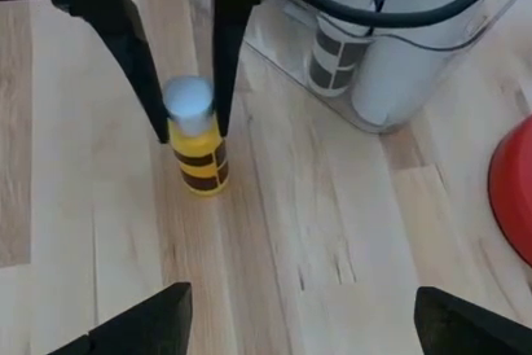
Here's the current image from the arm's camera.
Prompt: Along the gripper's pointing direction, how far is the fingertip plane from the bottle at (198, 158)?
1: 24 cm
2: 15 cm
3: 39 cm
Response: 2

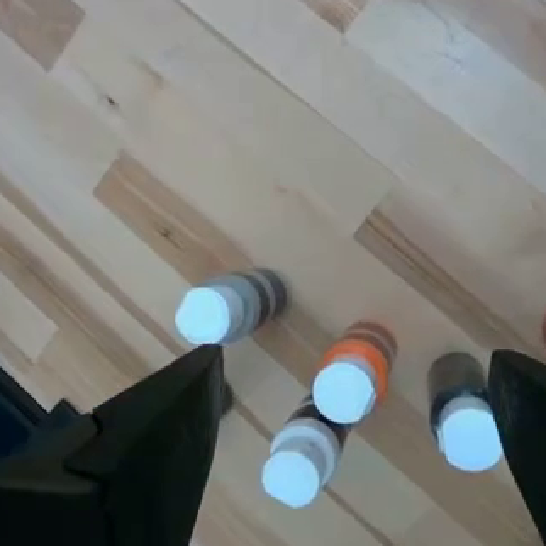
Prompt: Along the gripper's pointing direction, how far is the fingertip plane from the orange bottle at (353, 375)?
1: 7 cm
2: 17 cm
3: 27 cm
4: 11 cm
Response: 4

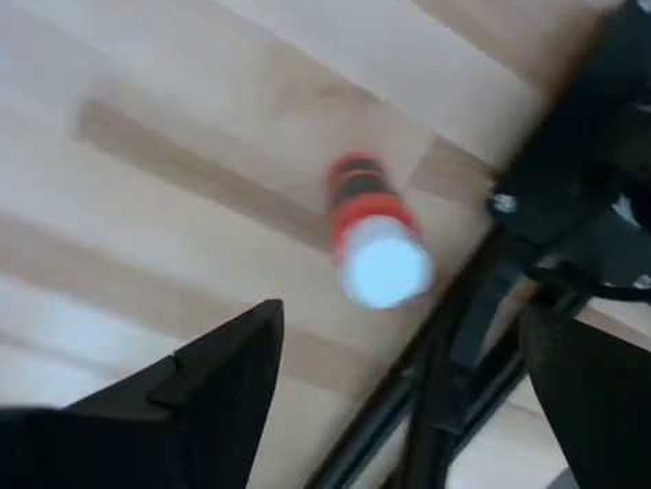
Prompt: Along the gripper's pointing direction, how far is the fingertip plane from the white cap?
1: 4 cm
2: 2 cm
Response: 1

